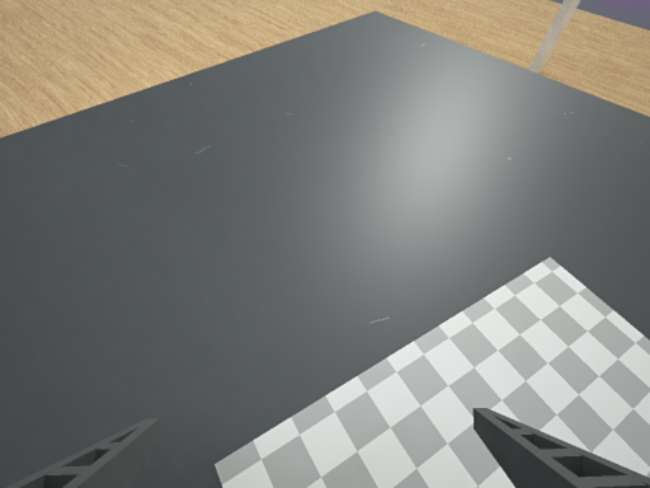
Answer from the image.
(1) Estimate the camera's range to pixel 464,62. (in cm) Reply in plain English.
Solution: In this image, the depth of pixel 464,62 is roughly 38.8 cm.
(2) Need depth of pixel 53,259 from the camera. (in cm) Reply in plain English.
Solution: Pixel 53,259 sits 18.8 cm from the camera.
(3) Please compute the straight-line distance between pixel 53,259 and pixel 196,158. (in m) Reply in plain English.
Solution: Going straight from pixel 53,259 to pixel 196,158 covers 0.107 m.
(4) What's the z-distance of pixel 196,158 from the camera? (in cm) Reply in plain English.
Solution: Along the camera's viewing axis, pixel 196,158 is 25.0 cm out.
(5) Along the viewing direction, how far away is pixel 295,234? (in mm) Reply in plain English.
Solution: Seen from the camera, pixel 295,234 lies at a depth of 213 mm.
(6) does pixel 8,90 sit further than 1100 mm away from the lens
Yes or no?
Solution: yes
